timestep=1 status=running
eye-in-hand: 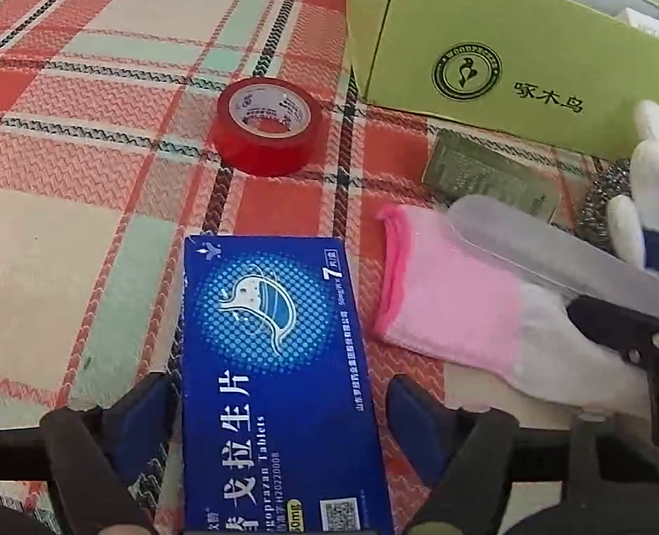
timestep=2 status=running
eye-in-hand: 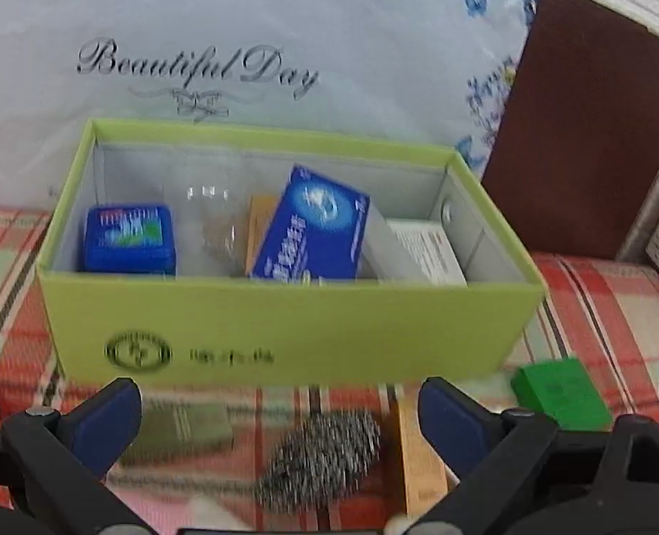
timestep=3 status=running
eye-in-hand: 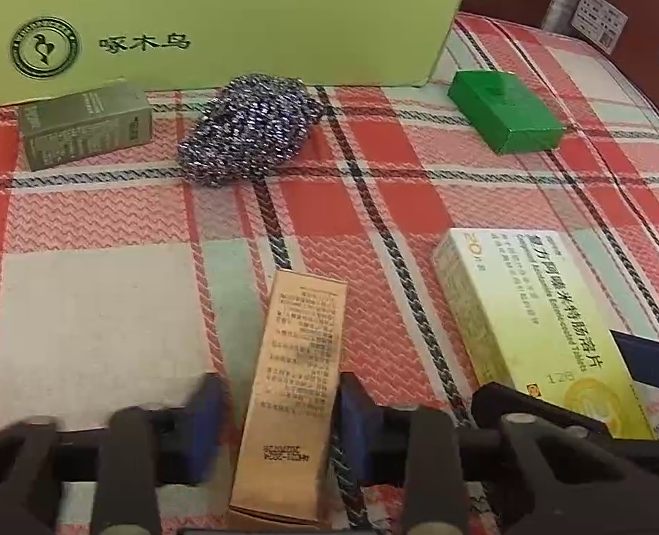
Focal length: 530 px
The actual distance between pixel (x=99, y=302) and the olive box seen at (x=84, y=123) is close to 83 millimetres.
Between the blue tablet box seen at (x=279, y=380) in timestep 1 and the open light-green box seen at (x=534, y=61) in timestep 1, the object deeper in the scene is the open light-green box.
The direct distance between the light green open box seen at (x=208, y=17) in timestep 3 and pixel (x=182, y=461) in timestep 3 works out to 215 millimetres.
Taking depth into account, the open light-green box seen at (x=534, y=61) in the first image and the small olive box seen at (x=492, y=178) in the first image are 69 millimetres apart.
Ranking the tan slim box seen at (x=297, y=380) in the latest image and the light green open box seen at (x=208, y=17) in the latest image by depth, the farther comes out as the light green open box.
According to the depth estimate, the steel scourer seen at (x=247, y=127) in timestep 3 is 206 millimetres from the camera.
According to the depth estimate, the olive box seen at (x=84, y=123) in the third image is 205 millimetres from the camera.
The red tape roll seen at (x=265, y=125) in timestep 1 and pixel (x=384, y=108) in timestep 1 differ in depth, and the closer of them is the red tape roll seen at (x=265, y=125) in timestep 1.
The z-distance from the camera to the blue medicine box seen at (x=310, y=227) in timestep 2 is 310 millimetres.
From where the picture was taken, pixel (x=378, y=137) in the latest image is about 280 millimetres away.
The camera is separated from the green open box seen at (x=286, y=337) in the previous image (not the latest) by 273 millimetres.
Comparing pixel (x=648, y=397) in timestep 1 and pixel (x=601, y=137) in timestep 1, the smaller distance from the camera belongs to pixel (x=648, y=397) in timestep 1.
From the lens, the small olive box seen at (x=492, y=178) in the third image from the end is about 228 millimetres away.
